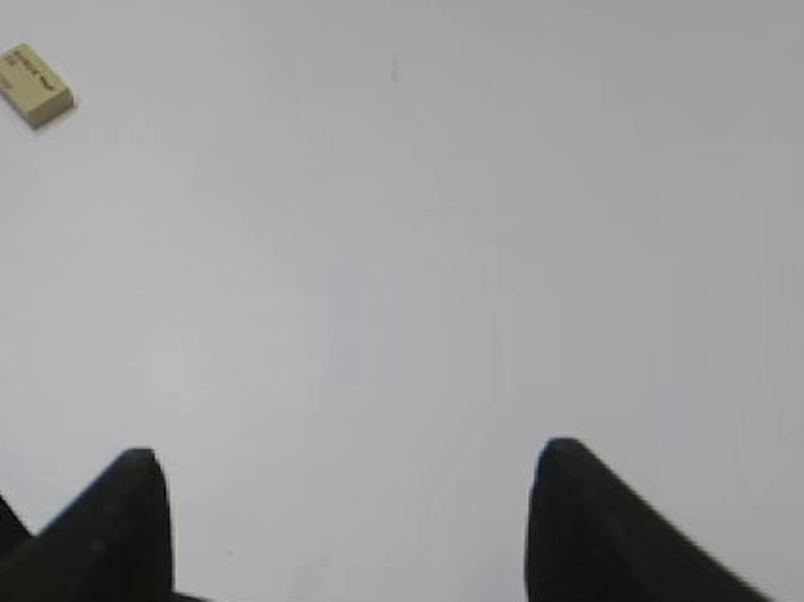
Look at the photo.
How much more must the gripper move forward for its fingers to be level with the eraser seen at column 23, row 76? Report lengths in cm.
29.2 centimeters
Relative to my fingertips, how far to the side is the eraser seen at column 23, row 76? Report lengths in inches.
left 5.1 inches
